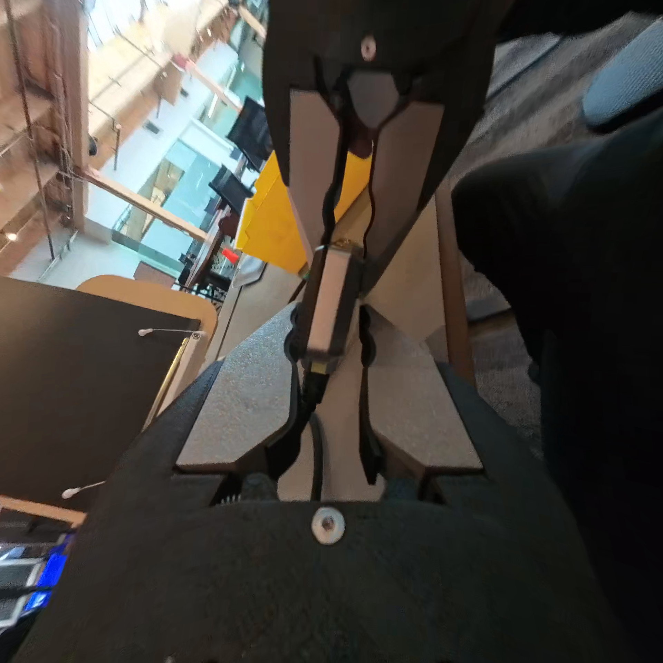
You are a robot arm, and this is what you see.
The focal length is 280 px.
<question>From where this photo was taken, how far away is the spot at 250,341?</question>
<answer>0.103 m</answer>
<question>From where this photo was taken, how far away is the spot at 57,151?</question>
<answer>4.678 m</answer>
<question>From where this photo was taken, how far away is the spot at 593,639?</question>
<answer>0.041 m</answer>
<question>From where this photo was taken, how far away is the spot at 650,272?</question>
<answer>0.200 m</answer>
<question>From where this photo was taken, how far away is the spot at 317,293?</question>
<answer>0.101 m</answer>
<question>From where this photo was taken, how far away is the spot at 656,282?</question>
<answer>0.196 m</answer>
